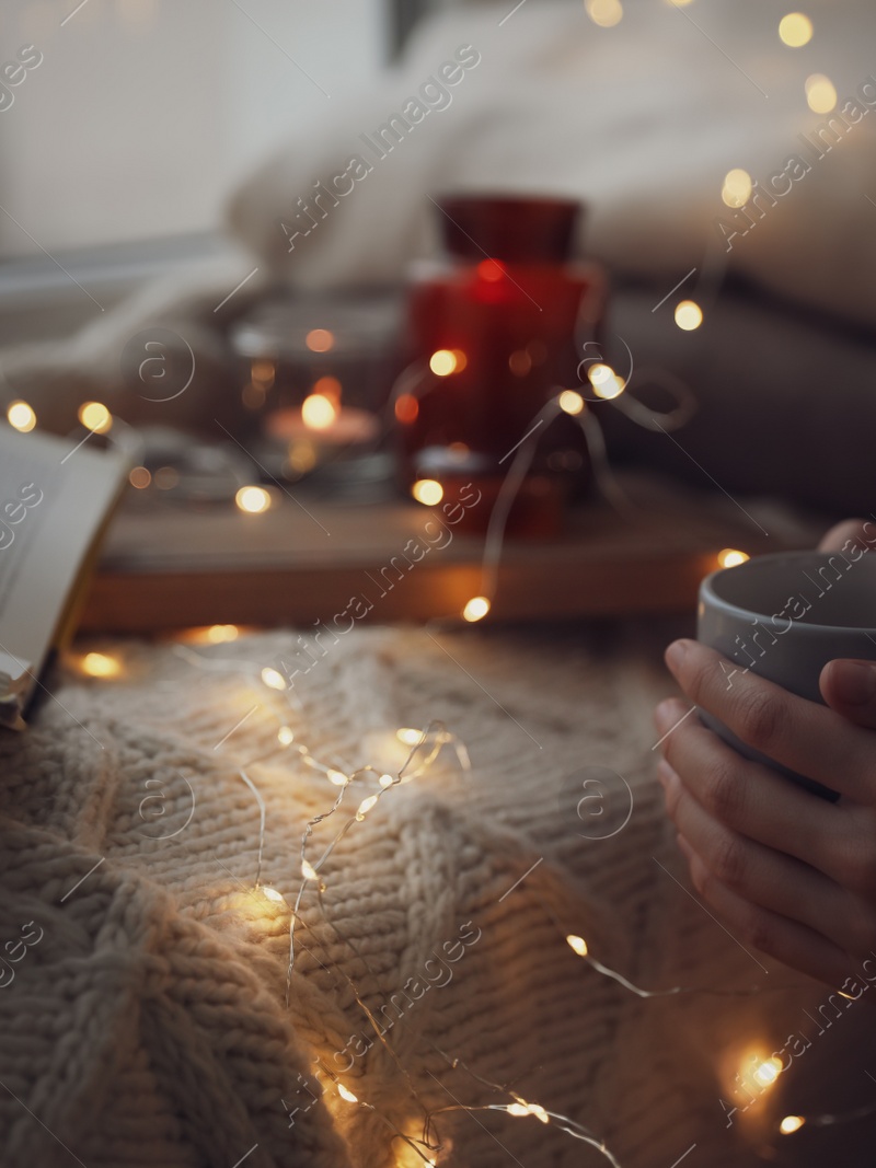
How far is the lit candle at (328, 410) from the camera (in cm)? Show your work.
Opposite edges: (266, 417), (381, 424)
Physical span ≈ 8.4 cm
Span in the image = √((381 - 266)² + (424 - 417)²) = 115 px
Focal length ≈ 1230 px
Depth = focal length × physical span / span in the image = 1230 × 8.4 / 115 = 89.8 cm
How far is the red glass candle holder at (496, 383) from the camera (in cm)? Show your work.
Opposite edges: (516, 195), (477, 531)
Physical span ≈ 21.6 cm
Span in the image = √((516 - 477)² + (531 - 195)²) = 338 px
Depth = focal length × physical span / span in the image = 1230 × 21.6 / 338 = 78.6 cm
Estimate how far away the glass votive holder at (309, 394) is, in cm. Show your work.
Opposite edges: (332, 297), (332, 495)
Physical span ≈ 14.4 cm
Span in the image = 495 - 297 = 198 px
Depth = focal length × physical span / span in the image = 1230 × 14.4 / 198 = 89.5 cm
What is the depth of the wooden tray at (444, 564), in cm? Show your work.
Opposite edges: (89, 582), (812, 538)
Physical span ≈ 39.7 cm
Span in the image = √((812 - 89)² + (582 - 538)²) = 724 px
Depth = focal length × physical span / span in the image = 1230 × 39.7 / 724 = 67.4 cm
